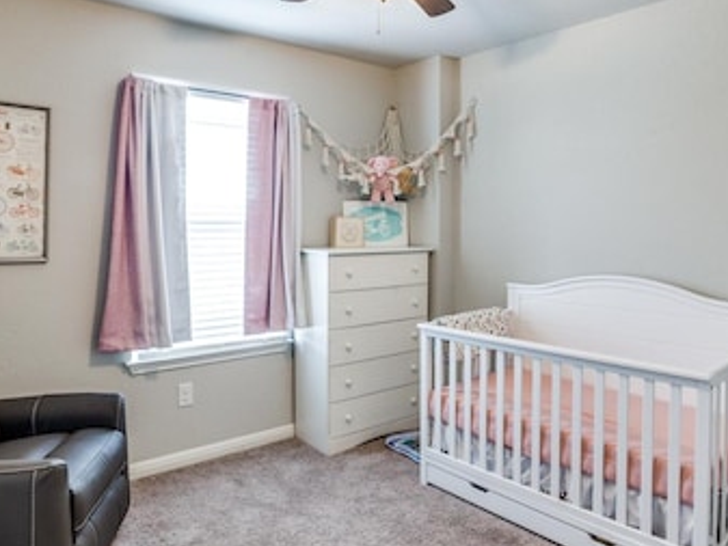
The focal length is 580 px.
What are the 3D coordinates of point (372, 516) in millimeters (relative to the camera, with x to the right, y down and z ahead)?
(49, 1048, 2665)

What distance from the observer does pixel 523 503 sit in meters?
2.51

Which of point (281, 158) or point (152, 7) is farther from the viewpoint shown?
point (281, 158)

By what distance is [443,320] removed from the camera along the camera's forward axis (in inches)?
120

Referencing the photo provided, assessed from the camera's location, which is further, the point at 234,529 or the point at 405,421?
the point at 405,421

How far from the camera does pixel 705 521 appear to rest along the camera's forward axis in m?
1.95

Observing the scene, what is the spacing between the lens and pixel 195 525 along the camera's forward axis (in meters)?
2.62

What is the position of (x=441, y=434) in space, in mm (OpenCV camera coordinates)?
(386, 765, 2883)

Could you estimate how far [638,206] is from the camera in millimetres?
2817

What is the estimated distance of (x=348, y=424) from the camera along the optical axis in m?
3.42

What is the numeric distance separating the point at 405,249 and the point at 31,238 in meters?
1.96

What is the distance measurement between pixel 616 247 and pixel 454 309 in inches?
48.3

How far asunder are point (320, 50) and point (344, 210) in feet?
3.32

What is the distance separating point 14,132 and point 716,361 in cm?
328

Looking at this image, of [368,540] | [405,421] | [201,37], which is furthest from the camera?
[405,421]

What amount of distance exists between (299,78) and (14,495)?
2.54 metres

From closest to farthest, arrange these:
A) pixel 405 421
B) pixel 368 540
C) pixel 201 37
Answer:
pixel 368 540 < pixel 201 37 < pixel 405 421

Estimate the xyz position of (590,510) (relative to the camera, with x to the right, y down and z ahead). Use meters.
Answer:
(0.88, 0.90, 2.29)

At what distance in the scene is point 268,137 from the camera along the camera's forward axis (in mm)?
3373

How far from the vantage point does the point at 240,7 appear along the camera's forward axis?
2.80 m

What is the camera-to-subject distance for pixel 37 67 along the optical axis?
2.70m

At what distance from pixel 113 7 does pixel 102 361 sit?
5.75 ft

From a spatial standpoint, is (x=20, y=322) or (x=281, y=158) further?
(x=281, y=158)
